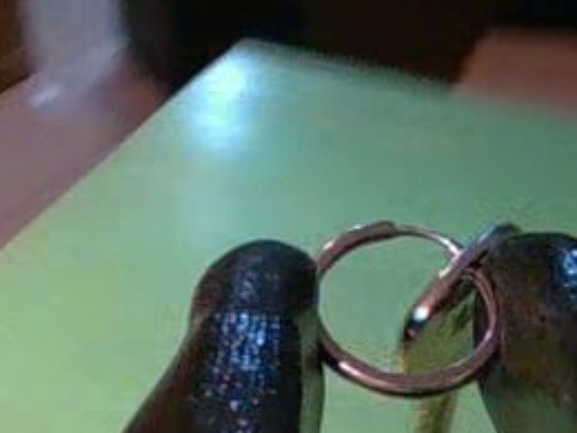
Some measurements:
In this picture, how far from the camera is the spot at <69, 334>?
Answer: 36.0 cm
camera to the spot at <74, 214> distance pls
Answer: 42.9 cm
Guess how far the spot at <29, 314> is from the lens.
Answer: 37.0 cm
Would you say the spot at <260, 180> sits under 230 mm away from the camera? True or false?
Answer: False
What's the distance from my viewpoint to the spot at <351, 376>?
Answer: 9.3 cm
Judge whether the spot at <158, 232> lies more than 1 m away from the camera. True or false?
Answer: False
